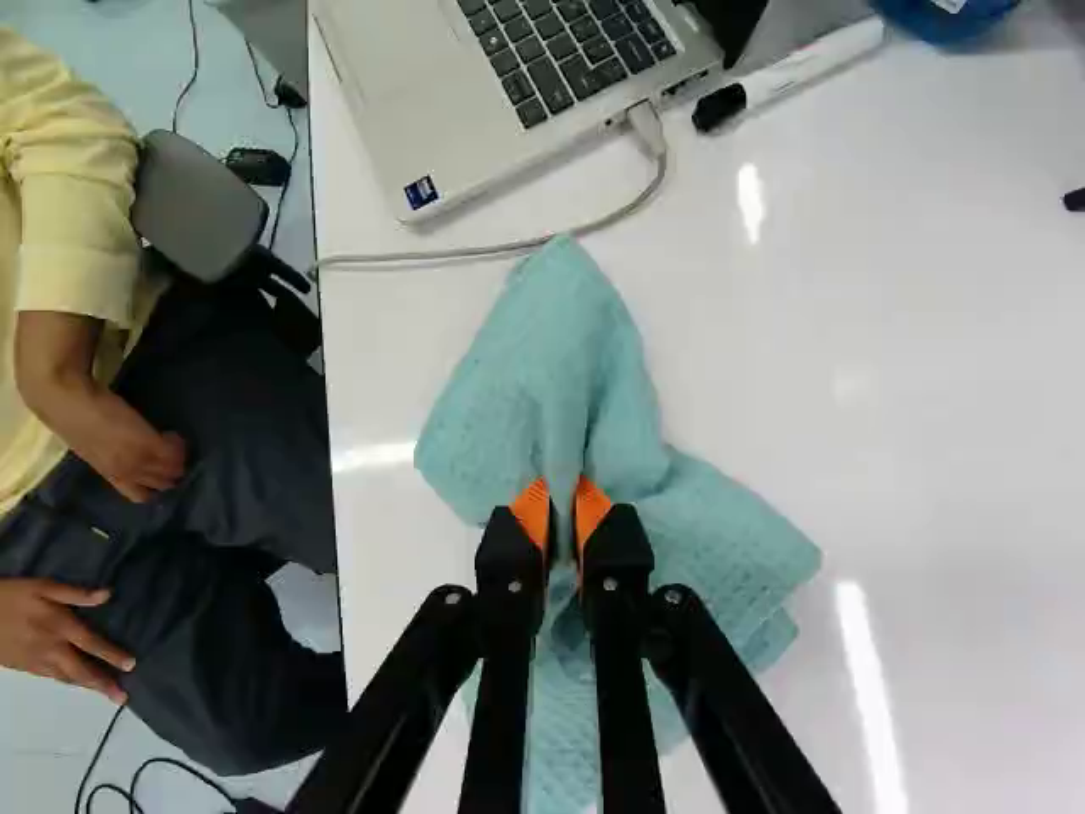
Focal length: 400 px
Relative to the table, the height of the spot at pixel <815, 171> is 0.0 cm.
